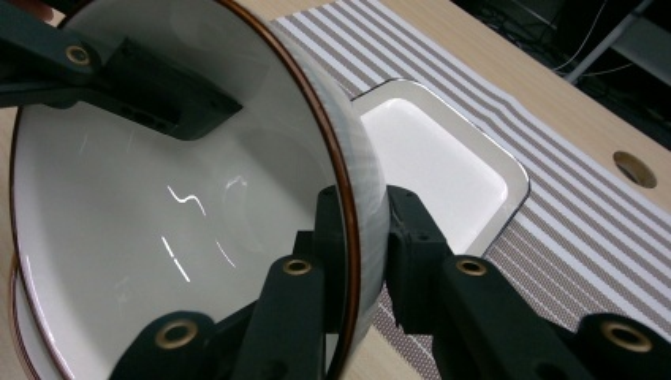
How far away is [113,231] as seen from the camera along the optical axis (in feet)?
0.465

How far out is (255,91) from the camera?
4.26 inches

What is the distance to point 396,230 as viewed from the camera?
8.1cm

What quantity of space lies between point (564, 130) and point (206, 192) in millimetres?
384

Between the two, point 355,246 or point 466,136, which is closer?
point 355,246

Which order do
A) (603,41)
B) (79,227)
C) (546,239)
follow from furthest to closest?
(603,41) > (546,239) > (79,227)

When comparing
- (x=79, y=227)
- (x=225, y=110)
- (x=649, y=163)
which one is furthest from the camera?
(x=649, y=163)

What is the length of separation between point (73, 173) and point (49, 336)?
58mm

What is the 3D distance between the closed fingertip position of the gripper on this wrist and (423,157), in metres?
0.190

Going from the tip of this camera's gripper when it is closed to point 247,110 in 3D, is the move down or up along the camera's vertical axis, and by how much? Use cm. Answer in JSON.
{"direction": "up", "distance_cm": 3.5}

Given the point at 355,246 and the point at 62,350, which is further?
the point at 62,350

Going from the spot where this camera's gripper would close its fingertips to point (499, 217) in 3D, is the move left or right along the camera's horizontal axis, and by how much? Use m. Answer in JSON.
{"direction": "right", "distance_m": 0.116}

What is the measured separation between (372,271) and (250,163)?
8.8 centimetres

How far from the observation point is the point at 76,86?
0.247ft

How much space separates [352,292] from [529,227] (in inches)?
10.16

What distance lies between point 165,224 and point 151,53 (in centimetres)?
8.1

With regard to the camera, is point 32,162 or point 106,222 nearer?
point 32,162

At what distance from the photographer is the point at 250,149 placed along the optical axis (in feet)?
0.466

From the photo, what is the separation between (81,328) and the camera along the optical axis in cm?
12.6

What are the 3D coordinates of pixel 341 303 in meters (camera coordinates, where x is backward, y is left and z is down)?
(-0.072, -0.001, 0.024)

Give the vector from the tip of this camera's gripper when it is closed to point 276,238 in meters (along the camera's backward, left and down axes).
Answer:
(-0.029, 0.033, 0.013)

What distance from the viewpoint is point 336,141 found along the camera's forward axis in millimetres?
71

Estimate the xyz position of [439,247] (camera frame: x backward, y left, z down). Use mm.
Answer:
(-73, -22, 12)

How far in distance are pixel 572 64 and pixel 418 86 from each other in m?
1.964

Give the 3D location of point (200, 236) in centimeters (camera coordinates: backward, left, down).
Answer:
(-15.1, 5.9, 2.1)

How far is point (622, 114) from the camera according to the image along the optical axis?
1.755 meters

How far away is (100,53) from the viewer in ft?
0.282
